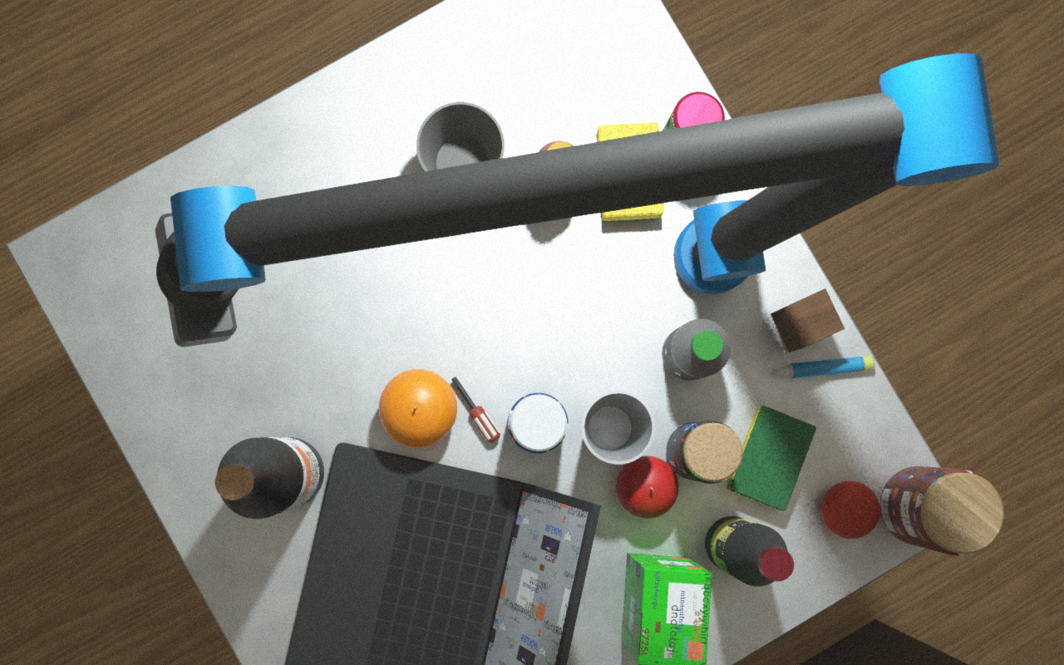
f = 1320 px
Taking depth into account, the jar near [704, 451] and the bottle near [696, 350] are 0.10 metres apart.
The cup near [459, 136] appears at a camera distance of 1.44 metres.
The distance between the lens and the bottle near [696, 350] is 1.31 metres.
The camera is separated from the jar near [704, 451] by 1.30 metres.
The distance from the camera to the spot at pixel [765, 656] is 2.29 metres.
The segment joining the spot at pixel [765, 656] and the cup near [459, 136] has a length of 1.25 metres.
